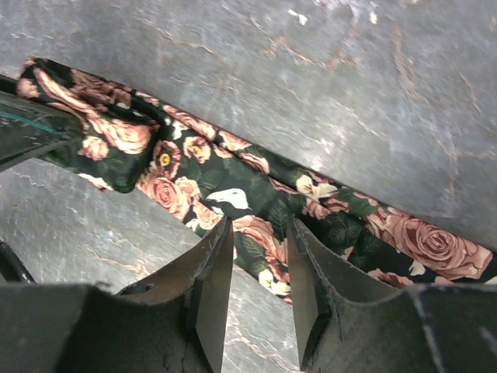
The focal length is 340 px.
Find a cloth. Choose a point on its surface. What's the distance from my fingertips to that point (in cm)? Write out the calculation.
Where the fingertips would meet: pixel (259, 225), depth ~ 15.0 cm
Cloth: pixel (149, 148), depth ~ 18.6 cm
Forward = object depth - fingertip depth = 18.6 - 15.0 = 3.6 cm
Right of the fingertips ~ -6.1 cm
Down from the fingertips ~ -3.9 cm
Straight-line distance = sqrt(forward**2 + right**2 + down**2) = sqrt(3.6**2 + (-6.1)**2 + (-3.9)**2) = 8.1 cm
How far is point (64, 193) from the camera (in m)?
0.26
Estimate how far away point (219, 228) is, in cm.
12.9
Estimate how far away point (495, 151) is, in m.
0.12
